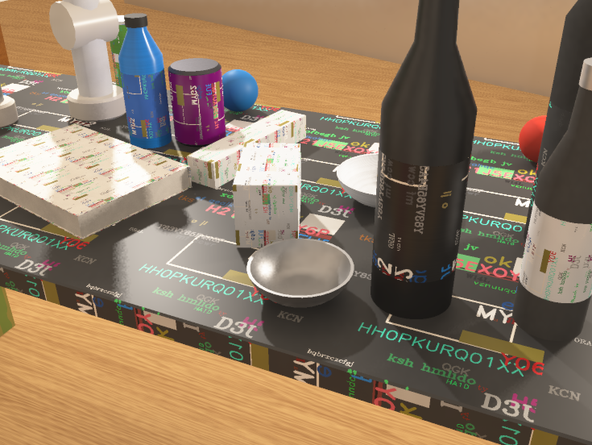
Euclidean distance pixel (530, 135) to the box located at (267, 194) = 39.4 cm
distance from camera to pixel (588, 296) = 53.2 cm
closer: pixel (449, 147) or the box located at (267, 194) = pixel (449, 147)
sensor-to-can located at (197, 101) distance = 88.7 cm
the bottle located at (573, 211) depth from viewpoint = 48.9 cm
